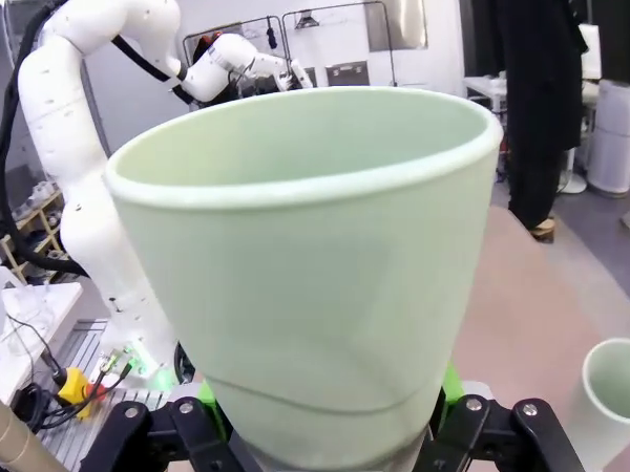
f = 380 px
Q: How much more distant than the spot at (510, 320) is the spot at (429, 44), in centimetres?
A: 279.7 cm
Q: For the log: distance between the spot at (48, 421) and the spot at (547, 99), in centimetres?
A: 217.1 cm
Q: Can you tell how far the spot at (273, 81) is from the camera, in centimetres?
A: 78.8 cm
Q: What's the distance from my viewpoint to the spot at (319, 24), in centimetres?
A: 323.0 cm
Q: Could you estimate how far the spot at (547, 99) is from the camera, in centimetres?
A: 151.2 cm
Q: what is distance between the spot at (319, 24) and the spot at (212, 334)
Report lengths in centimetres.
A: 375.6 cm
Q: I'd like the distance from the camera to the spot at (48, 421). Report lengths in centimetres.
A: 57.6 cm
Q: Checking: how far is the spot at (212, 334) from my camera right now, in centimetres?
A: 6.4 cm
